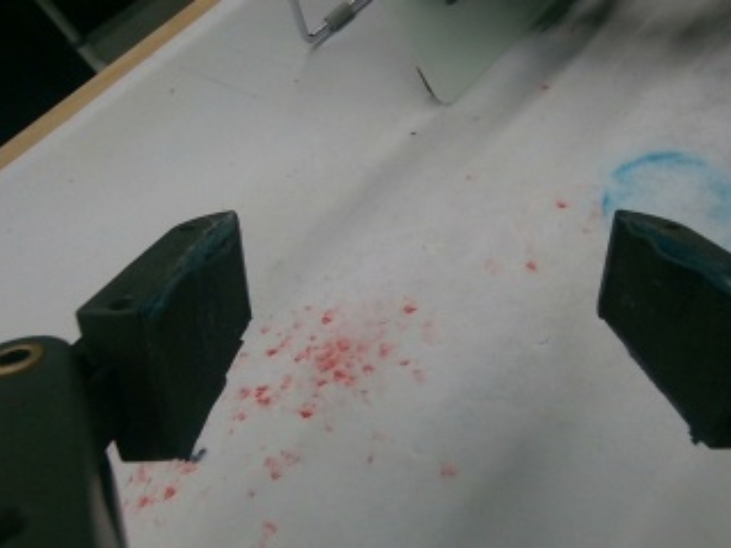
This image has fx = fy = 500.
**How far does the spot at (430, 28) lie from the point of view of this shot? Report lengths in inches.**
8.7 inches

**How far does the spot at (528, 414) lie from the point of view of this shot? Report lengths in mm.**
144 millimetres

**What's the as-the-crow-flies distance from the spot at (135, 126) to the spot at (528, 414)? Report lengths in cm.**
31.4 centimetres

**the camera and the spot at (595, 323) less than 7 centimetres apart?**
no

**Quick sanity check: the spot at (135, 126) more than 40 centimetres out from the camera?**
no

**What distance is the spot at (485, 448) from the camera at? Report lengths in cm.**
14.3 centimetres

